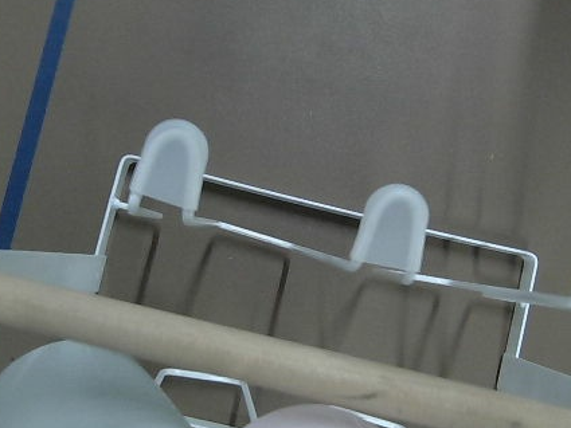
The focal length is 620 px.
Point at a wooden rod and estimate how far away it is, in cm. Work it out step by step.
Location: (148, 333)
Endpoints: (327, 402), (339, 353)
Size in pixels = √((339 - 327)² + (402 - 353)²) = 50 px
Real size ≈ 1.4 cm
Depth = focal length · real size / size in pixels = 620 · 1.4 / 50 = 17.4 cm
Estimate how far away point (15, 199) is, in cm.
33.4
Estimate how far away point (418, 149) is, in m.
0.34
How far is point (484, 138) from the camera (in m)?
0.34
